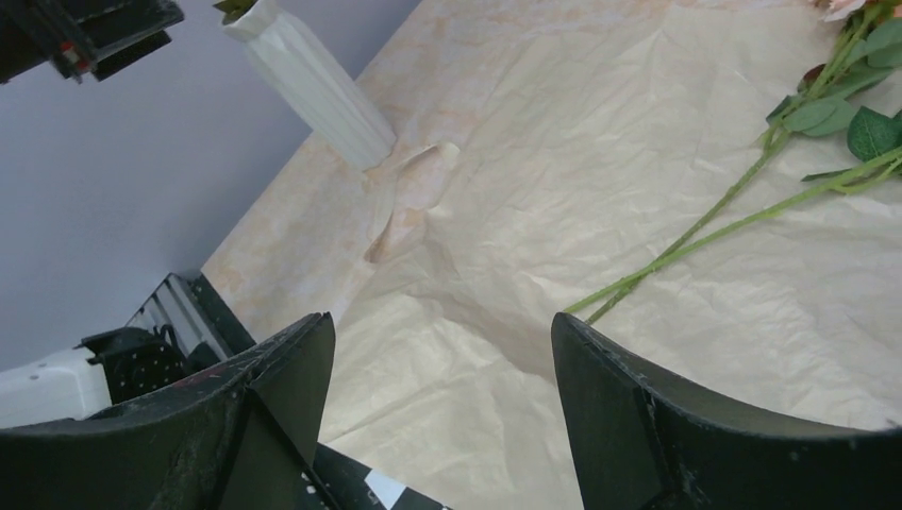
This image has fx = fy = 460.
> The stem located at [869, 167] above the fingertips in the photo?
yes
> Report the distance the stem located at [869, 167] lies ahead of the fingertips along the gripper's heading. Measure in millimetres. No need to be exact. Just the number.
182
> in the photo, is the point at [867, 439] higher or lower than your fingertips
lower
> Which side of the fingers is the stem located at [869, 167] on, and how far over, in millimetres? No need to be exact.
right 308
